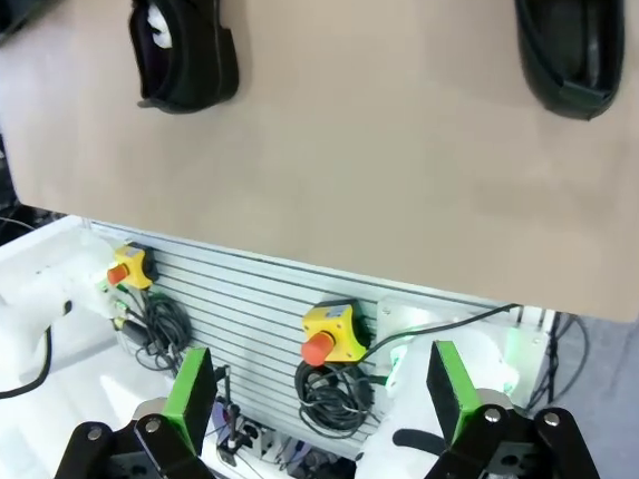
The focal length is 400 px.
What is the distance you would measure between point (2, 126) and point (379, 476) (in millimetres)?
1051

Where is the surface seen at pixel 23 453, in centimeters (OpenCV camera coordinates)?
(-154.2, 112.5, 148.9)

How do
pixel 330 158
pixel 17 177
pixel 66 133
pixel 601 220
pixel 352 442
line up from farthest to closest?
pixel 17 177 > pixel 352 442 > pixel 66 133 > pixel 330 158 > pixel 601 220

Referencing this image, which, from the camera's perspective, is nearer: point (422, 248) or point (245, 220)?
point (422, 248)

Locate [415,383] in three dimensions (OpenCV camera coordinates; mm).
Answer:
(114, 171, 450)

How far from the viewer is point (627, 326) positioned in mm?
1035

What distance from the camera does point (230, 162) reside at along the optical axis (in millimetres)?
431

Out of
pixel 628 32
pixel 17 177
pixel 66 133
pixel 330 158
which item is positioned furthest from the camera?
pixel 17 177

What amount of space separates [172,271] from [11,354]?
1.331 feet

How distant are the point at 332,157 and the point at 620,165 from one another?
251 mm

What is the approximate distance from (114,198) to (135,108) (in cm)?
16.7

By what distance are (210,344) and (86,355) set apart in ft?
4.777

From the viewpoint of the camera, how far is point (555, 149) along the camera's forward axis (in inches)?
10.61

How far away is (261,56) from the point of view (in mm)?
360

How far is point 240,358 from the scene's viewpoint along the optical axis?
805mm

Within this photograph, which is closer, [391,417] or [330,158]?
[330,158]

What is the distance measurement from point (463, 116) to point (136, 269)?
713mm

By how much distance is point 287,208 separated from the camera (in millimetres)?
418

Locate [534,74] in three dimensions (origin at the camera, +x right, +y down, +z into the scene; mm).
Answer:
(125, -96, 199)

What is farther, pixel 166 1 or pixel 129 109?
pixel 129 109

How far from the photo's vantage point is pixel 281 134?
38.5cm

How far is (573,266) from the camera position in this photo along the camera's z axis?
295mm

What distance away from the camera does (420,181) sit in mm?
337
